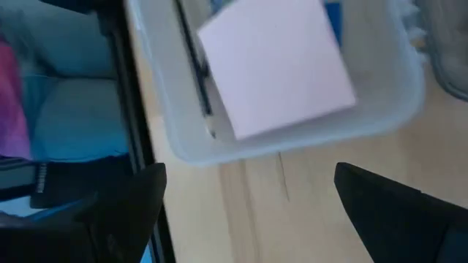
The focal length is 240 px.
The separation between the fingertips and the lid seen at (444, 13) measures 0.110 metres.
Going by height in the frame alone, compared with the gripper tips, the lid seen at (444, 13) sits higher.
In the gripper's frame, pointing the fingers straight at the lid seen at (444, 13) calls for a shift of 0.084 metres to the right and 0.068 metres up.
